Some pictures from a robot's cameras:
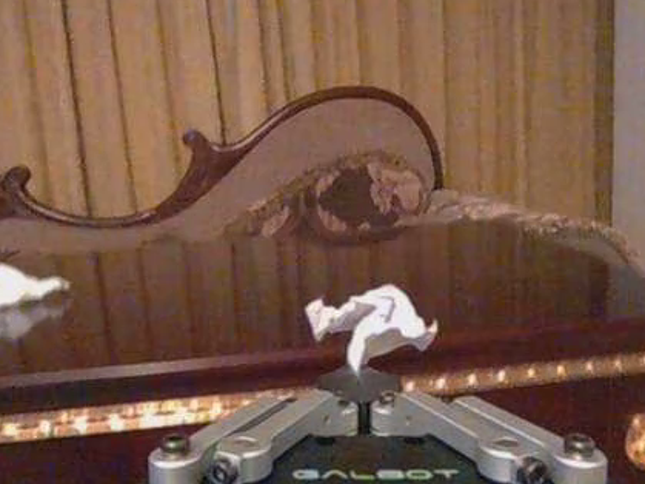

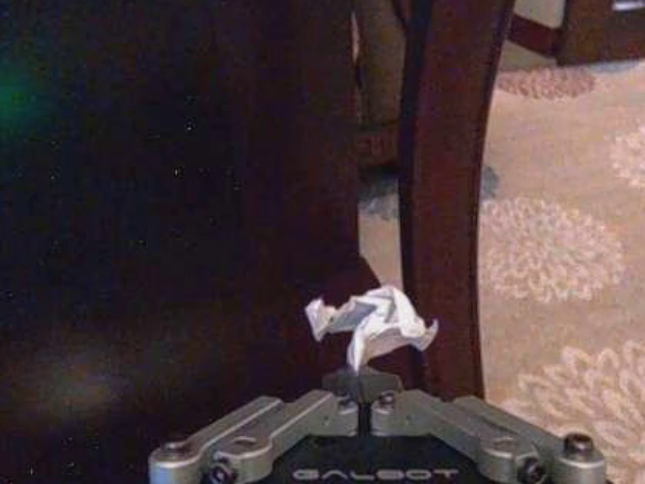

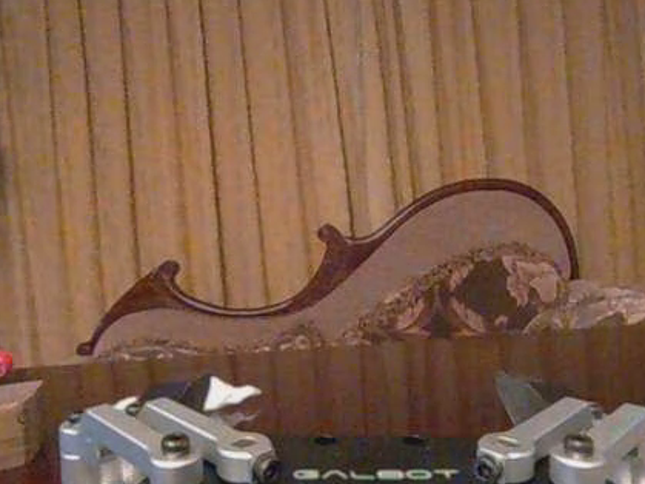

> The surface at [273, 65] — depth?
2.55 metres
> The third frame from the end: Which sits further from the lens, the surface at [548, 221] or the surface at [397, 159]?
The surface at [397, 159]
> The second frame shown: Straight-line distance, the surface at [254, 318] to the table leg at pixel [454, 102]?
0.52 metres
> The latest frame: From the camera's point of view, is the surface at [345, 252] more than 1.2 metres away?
Yes
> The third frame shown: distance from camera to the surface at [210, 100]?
2.57 metres
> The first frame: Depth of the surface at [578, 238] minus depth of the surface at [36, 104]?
-1.15 metres
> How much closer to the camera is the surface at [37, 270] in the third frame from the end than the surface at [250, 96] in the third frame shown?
1.85 metres
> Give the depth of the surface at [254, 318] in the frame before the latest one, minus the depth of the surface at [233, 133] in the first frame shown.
-1.57 metres
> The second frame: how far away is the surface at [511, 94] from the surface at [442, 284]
1.33 metres
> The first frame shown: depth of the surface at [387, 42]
2.50 metres
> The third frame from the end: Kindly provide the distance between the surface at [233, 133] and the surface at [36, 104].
0.77 metres
